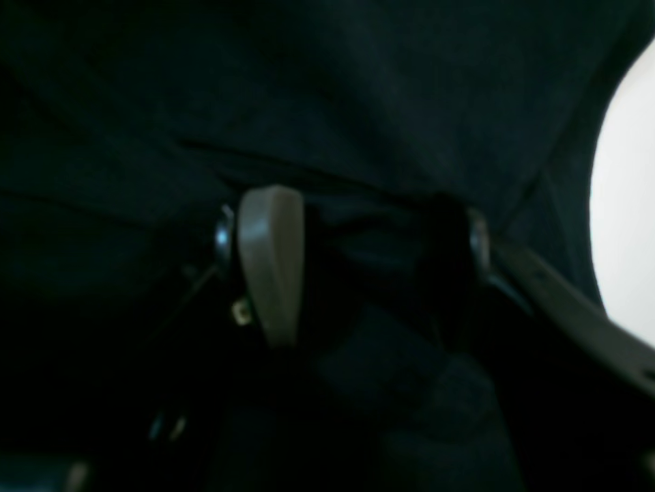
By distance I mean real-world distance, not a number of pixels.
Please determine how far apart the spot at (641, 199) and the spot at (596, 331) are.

Around 10.5 cm.

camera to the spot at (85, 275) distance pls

Around 10.7 cm.

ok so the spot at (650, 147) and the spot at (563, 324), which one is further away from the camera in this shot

The spot at (650, 147).

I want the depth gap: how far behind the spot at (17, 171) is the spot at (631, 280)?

Around 2.5 cm.

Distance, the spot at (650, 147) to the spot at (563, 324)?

Around 11.5 cm.

